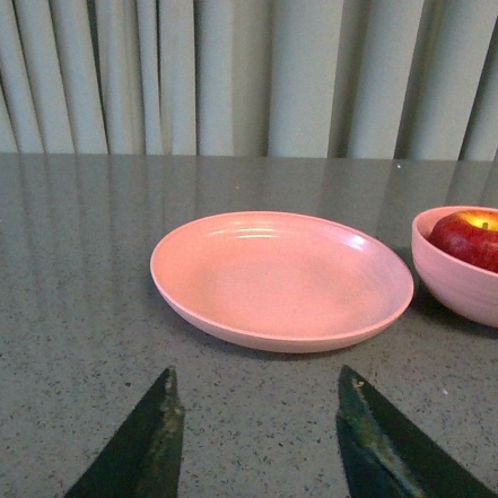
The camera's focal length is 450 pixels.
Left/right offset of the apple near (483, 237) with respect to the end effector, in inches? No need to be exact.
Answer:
Right by 7 inches
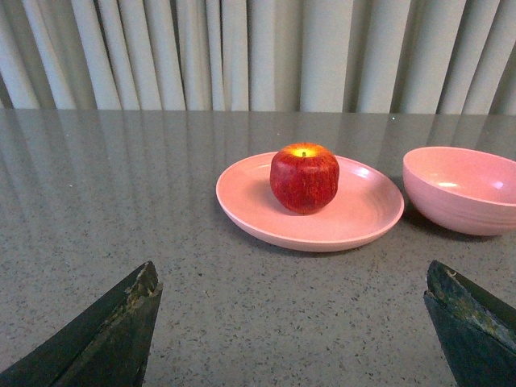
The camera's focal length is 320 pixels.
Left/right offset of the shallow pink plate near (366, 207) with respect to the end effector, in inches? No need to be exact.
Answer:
Right by 4 inches
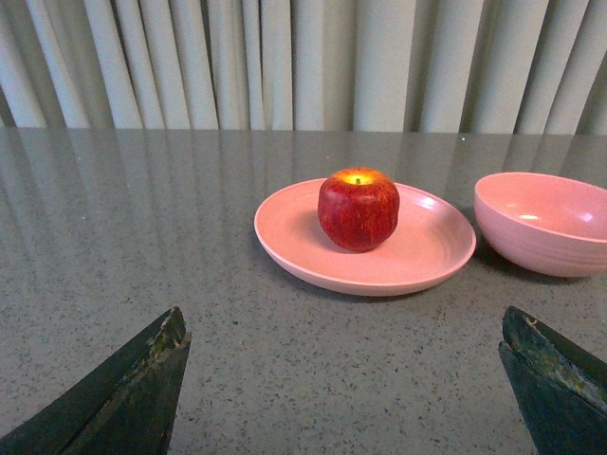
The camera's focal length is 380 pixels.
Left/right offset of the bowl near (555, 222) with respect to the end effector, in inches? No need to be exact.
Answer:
Right by 9 inches
